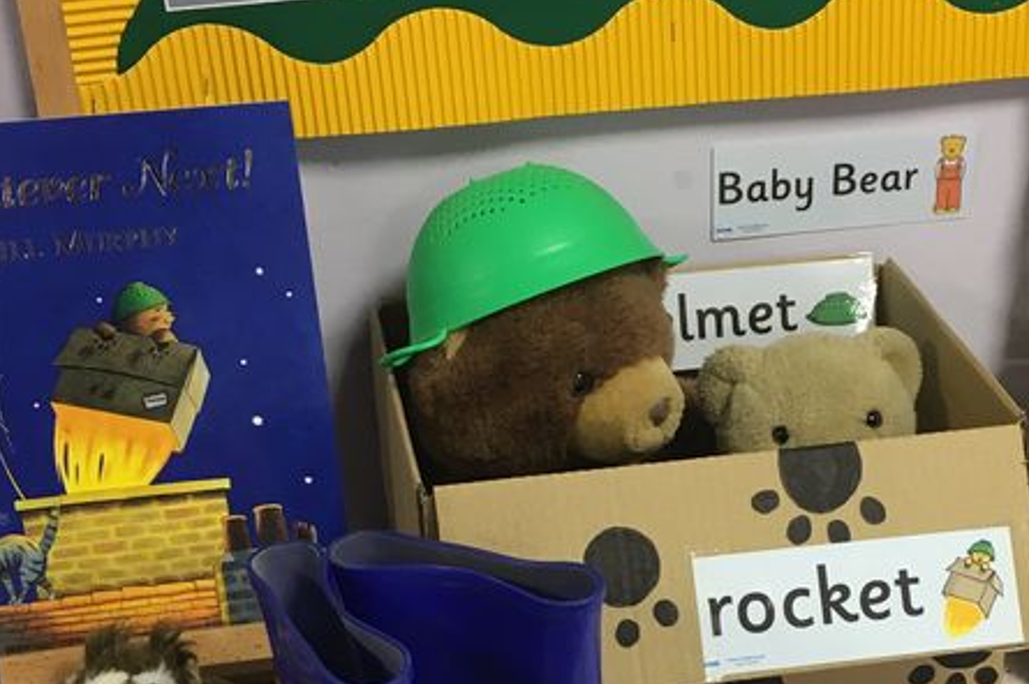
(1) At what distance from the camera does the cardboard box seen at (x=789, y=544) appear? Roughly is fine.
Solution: 53 inches.
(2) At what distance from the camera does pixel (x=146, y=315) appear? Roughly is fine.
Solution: 53 inches.
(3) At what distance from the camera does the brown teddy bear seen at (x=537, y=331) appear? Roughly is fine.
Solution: 54 inches.
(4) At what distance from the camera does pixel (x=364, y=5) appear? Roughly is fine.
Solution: 57 inches.
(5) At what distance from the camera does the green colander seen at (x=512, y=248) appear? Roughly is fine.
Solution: 54 inches.
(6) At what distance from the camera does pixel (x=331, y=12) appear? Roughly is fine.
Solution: 57 inches.
